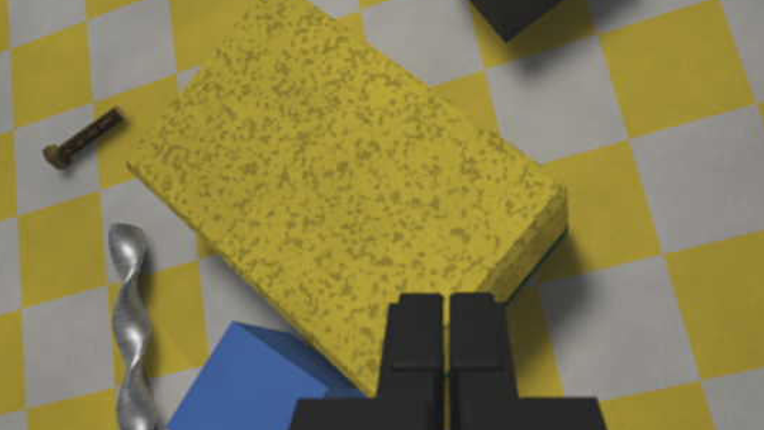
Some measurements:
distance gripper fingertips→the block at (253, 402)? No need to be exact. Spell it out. Five centimetres
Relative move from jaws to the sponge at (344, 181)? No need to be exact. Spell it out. Two centimetres to the left, two centimetres up, four centimetres forward
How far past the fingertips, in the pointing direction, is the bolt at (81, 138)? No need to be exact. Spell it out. Ten centimetres
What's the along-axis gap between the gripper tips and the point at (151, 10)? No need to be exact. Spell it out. Thirteen centimetres
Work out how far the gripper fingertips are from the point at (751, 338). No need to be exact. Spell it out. Eight centimetres
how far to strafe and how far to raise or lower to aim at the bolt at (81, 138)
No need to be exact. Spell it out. Twelve centimetres to the left, one centimetre up
